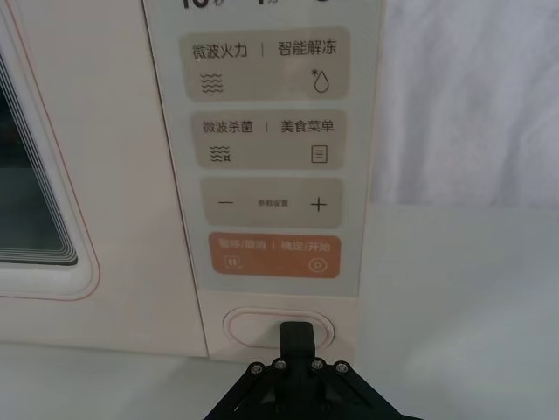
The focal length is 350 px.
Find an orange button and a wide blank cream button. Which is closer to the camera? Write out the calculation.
Orange button: pixel (272, 254), depth ≈ 15.4 cm
Wide blank cream button: pixel (263, 326), depth ≈ 17.6 cm
Depths: 15.4 < 17.6
Answer: orange button
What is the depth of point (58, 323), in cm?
19.8
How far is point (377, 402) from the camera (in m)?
0.121
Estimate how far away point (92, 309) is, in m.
0.188
